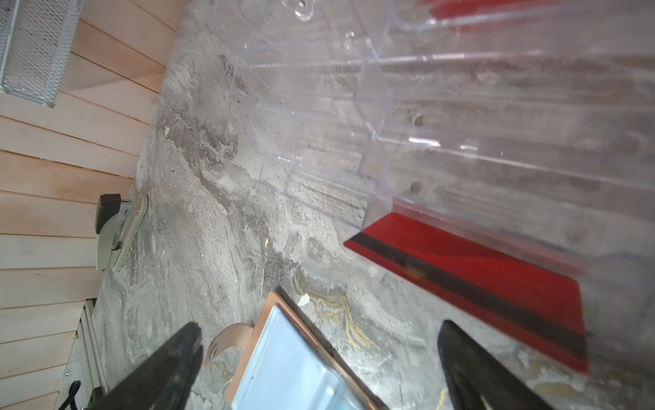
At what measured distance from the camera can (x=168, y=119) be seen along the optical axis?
0.410 metres

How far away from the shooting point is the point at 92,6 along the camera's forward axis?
399 millimetres

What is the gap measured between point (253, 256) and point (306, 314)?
0.253ft

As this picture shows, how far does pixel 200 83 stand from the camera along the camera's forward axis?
354mm

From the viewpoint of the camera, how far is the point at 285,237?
212 millimetres

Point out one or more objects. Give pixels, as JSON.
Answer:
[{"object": "red card", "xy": [477, 284]}, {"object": "acrylic rack", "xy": [477, 114]}]

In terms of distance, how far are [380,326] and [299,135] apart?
155mm

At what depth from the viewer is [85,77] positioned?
422mm

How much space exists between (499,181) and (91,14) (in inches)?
25.48

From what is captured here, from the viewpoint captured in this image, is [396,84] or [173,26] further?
[173,26]

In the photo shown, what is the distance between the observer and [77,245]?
0.495m

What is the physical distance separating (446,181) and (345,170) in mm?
70

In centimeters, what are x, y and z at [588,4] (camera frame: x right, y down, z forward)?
(12.5, -9.0, 11.9)

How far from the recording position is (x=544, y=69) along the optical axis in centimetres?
12.5

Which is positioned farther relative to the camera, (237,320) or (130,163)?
(130,163)

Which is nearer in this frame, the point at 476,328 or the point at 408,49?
the point at 476,328

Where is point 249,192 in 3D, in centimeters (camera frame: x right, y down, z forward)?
(-8.1, -1.2, 24.9)

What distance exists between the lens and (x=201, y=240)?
0.951ft
